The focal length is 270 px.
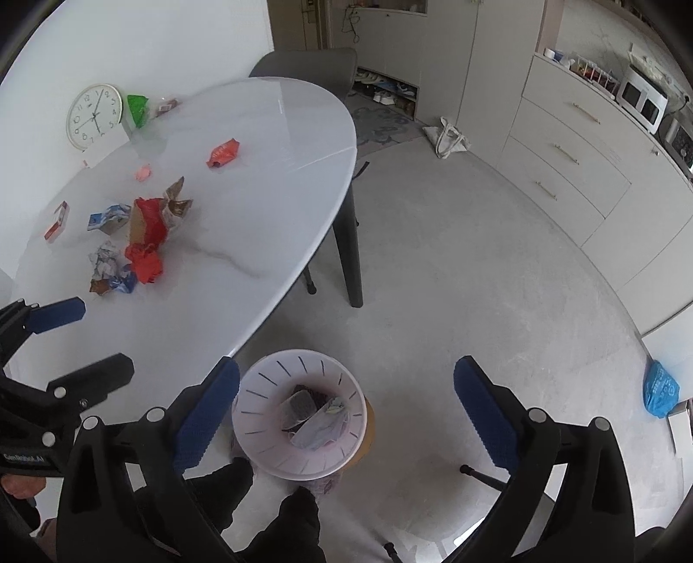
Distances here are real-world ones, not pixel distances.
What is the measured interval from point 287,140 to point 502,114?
1.512 meters

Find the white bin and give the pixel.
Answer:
(299, 413)

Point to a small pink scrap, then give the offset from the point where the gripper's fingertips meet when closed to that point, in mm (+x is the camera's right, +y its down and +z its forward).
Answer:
(143, 172), offset (-457, -291, 303)

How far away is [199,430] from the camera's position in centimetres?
7.1

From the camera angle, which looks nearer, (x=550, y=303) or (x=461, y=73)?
(x=550, y=303)

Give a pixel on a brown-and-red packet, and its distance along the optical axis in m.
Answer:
(149, 216), 0.299 m

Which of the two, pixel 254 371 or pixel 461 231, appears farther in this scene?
pixel 461 231

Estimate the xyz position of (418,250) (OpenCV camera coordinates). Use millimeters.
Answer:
(342, -162, 1232)

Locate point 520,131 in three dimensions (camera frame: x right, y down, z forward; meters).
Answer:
(1.054, -0.926, 1.161)

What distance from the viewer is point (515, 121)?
1.143 meters

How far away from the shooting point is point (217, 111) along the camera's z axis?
1.915 ft

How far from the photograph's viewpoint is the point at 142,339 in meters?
0.274

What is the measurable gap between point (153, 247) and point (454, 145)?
1.866 metres

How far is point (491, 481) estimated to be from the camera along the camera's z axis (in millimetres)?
558

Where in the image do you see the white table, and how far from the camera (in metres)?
[269, 182], 0.396 metres

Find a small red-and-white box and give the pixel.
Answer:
(56, 221)

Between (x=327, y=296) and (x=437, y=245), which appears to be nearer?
(x=327, y=296)

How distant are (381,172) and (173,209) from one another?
4.622 feet

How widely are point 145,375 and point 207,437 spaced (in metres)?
0.273

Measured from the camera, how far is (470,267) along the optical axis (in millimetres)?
1185

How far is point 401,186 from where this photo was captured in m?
1.457

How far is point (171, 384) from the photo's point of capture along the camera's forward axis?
0.248m

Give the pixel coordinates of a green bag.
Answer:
(138, 108)
